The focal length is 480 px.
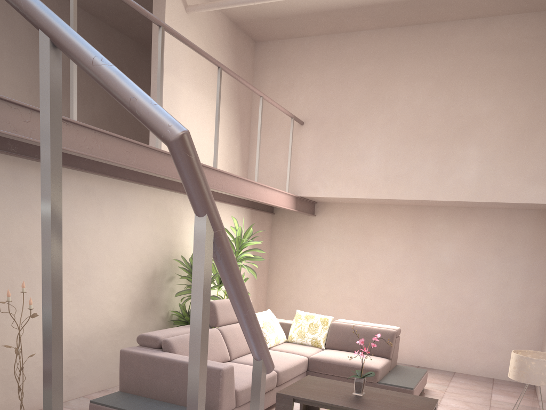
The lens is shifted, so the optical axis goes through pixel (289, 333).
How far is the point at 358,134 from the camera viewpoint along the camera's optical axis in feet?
20.4

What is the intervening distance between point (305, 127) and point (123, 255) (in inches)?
127

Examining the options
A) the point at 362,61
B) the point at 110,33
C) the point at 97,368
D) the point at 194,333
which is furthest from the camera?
the point at 110,33

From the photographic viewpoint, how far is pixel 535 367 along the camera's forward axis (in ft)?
12.0

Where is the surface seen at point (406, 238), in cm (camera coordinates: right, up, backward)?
(164, 134, -681)

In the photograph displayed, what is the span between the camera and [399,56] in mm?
5909

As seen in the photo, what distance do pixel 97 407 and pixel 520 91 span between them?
5513mm

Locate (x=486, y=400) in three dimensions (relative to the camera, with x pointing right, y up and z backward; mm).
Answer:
(2222, -749, -5463)

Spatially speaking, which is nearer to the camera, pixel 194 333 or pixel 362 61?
pixel 194 333

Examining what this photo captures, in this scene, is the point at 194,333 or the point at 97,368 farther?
the point at 97,368

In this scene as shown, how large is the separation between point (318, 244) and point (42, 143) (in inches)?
254

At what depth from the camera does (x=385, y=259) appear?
274 inches

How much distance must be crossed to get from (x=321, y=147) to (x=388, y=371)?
3.15 m

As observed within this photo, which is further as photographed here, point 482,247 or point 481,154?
point 482,247

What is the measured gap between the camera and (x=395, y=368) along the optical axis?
569 centimetres

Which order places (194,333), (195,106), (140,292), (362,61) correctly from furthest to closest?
1. (362,61)
2. (195,106)
3. (140,292)
4. (194,333)

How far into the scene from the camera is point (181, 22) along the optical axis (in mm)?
5220

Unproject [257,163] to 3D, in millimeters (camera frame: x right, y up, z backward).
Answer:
(-362, 1960, -5539)

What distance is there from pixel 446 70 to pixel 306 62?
1.83 meters

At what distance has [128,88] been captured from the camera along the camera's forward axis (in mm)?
922

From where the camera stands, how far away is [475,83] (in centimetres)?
561

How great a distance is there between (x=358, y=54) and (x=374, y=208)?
1944 millimetres

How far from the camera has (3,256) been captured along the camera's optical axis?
3648 millimetres
